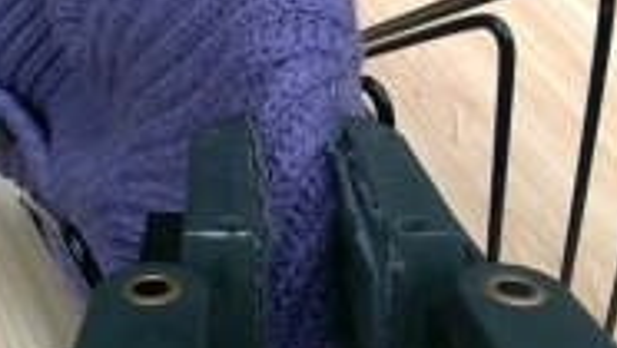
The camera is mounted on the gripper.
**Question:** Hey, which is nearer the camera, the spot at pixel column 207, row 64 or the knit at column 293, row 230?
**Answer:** the knit at column 293, row 230

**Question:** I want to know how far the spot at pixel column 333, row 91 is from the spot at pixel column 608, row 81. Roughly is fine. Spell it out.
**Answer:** twelve inches

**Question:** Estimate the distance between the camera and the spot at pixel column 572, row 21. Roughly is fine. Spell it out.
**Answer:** fifteen inches

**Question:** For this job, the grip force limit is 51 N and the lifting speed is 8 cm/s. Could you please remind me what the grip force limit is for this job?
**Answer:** It is 51 N.

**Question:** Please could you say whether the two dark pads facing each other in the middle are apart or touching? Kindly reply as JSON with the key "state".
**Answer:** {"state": "apart"}

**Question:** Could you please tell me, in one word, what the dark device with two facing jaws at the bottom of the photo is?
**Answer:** Gripper

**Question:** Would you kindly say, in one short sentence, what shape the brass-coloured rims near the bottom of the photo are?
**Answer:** The brass-coloured rims are round.

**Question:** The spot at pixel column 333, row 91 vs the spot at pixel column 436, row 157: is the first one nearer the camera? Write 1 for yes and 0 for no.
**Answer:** 1

